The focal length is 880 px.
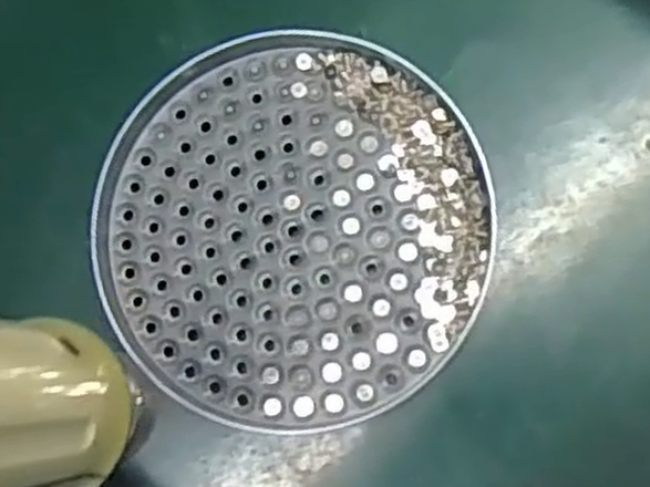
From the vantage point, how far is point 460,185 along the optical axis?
0.252 m

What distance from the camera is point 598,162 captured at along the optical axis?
0.267m

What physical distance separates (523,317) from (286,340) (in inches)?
2.73

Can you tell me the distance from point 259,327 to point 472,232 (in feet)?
0.220

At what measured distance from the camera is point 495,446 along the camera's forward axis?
0.256m

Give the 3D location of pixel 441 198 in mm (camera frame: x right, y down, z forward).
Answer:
(33, -13, 254)

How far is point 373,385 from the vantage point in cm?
25.2

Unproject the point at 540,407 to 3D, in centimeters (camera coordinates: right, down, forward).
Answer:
(6.2, 4.8, 25.9)

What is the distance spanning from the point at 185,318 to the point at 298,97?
0.244ft

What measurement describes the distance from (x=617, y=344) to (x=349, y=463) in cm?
8.5

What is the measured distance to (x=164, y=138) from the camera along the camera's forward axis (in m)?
0.267

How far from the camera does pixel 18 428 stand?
0.424 feet

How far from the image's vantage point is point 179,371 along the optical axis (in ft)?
0.842

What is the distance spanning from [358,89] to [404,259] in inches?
2.06

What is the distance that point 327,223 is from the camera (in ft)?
0.853

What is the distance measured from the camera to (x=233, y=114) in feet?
0.876

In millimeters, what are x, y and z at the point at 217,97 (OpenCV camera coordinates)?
(-33, -45, 268)

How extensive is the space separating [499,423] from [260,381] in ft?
0.229
